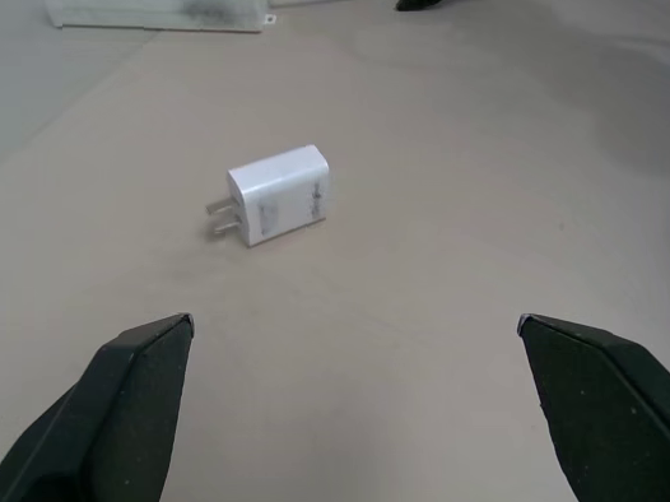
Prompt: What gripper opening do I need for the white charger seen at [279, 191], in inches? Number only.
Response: 1.3

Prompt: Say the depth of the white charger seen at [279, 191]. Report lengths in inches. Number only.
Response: 8.5

